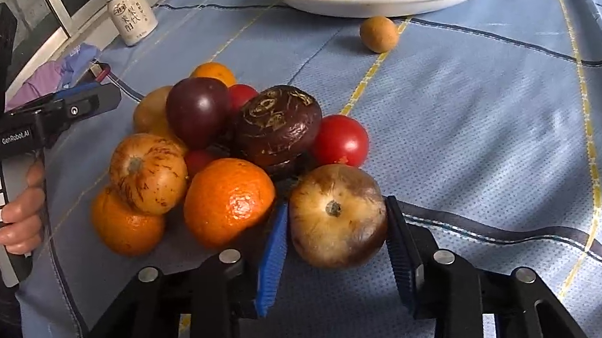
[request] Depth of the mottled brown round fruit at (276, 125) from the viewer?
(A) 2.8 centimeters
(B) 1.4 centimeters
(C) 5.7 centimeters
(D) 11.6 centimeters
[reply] (D)
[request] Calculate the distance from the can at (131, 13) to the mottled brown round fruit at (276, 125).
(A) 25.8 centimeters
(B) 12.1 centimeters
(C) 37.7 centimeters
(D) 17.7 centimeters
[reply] (C)
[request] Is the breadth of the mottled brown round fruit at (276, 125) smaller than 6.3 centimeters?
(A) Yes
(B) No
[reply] (A)
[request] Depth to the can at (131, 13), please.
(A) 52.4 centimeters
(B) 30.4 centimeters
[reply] (B)
